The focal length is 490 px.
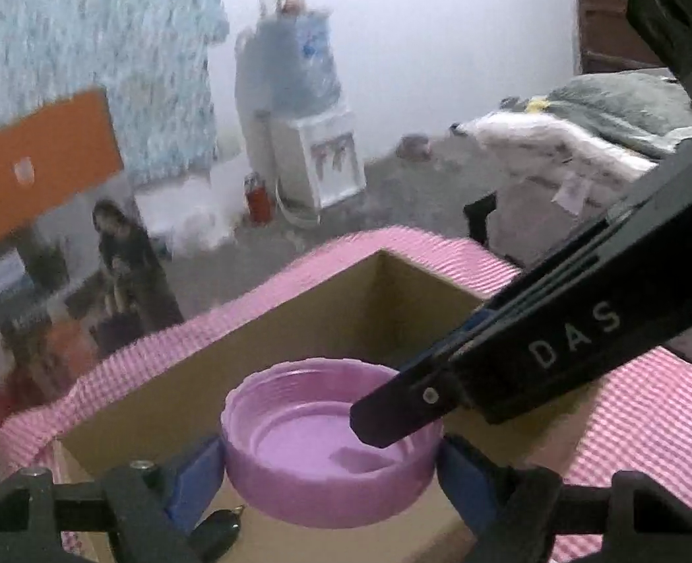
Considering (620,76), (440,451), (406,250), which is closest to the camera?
(440,451)

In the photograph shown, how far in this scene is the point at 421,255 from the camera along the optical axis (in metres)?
0.605

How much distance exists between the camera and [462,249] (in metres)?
0.606

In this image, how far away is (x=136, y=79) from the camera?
1.546 metres

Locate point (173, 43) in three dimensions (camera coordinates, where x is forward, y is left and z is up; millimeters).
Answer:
(1565, 612, 874)

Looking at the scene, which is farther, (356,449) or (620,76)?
(620,76)

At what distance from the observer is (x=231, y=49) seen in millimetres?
1697

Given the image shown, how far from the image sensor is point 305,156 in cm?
177.7

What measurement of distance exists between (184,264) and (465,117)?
1601 millimetres

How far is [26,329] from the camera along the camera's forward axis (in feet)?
3.224

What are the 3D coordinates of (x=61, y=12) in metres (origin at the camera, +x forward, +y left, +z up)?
(1.296, 0.951, 0.949)

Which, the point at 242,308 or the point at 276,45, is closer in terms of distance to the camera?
the point at 242,308

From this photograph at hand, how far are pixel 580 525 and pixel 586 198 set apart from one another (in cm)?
70.8

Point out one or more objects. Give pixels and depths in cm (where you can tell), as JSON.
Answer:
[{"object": "water dispenser", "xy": [307, 140]}, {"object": "small black cylinder", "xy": [218, 530], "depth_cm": 31.3}, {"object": "purple plastic lid", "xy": [327, 444], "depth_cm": 15.1}, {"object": "bed", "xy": [591, 140], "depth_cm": 65.1}, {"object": "open cardboard box", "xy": [274, 338], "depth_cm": 38.5}]

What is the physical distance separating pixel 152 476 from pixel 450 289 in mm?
284

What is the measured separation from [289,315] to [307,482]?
0.269 m

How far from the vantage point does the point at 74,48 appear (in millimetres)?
1375

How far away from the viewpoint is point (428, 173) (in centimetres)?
207.0
